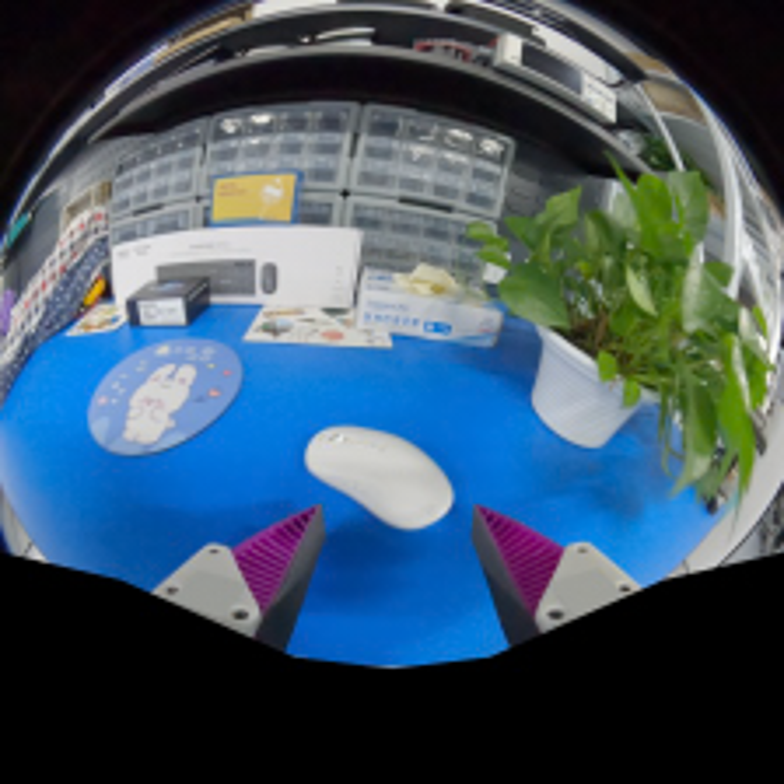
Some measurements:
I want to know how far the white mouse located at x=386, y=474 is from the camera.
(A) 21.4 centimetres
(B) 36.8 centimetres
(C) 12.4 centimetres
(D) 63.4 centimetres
(A) 21.4 centimetres
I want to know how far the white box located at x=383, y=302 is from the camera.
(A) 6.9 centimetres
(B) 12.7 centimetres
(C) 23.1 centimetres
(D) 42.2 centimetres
(D) 42.2 centimetres
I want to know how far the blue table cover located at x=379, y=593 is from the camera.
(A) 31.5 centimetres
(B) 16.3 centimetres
(B) 16.3 centimetres
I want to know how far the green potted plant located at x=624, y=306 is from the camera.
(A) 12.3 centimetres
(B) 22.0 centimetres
(B) 22.0 centimetres
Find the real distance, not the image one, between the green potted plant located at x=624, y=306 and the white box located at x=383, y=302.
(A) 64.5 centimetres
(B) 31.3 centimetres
(B) 31.3 centimetres
